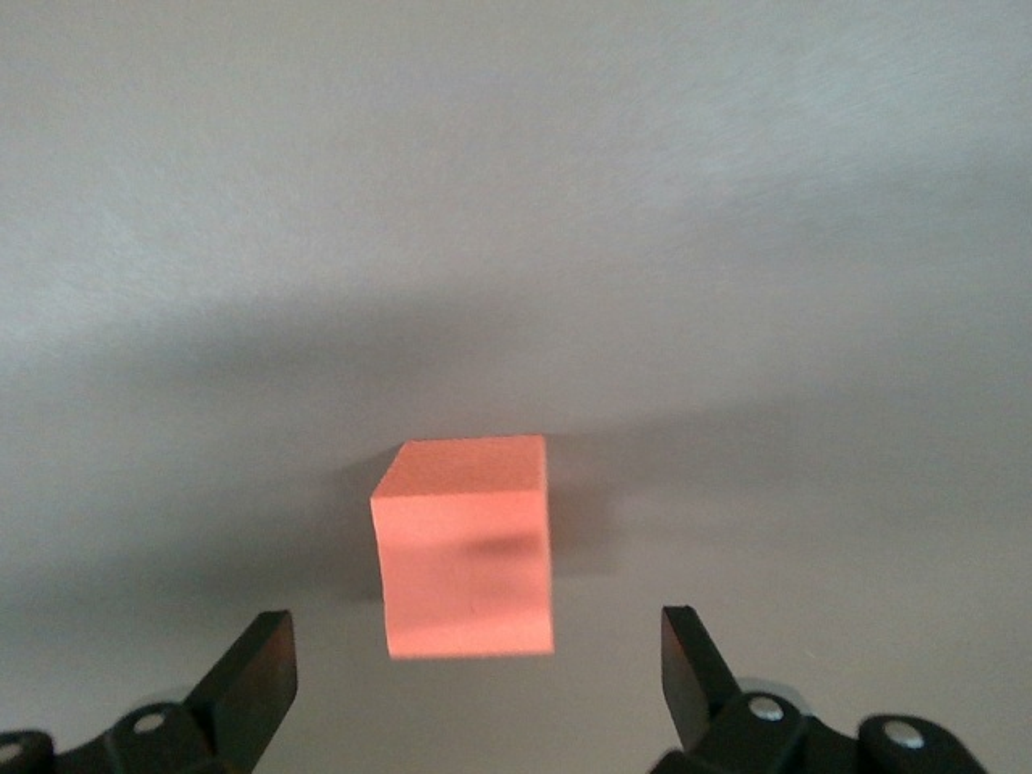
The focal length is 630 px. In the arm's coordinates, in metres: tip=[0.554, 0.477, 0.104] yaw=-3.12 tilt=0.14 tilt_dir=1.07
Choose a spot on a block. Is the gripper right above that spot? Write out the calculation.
Block: at (465, 547)
Where the gripper would land: (491, 555)
Error right in the picture: about -0.008 m
Error up in the picture: about 0.003 m
Picture right, in the arm's axes = (cos(yaw), sin(yaw)) = (cos(-3.12), sin(-3.12)) = (-1.000, -0.022)
Picture up, in the arm's axes = (-sin(yaw), cos(yaw)) = (0.022, -1.000)
Move = error right * picture right + error up * picture up = -0.008 * (-1.000, -0.022) + 0.003 * (0.022, -1.000) = (0.008, -0.003) m
Target = tip + move = (0.554, 0.477) + (0.008, -0.003) = (0.562, 0.474) m
Length of the move = sqrt(0.008^2 + (-0.003)^2) = 0.009 m
Lined up (within 0.02 m)? 0.009 < 0.02, so yes
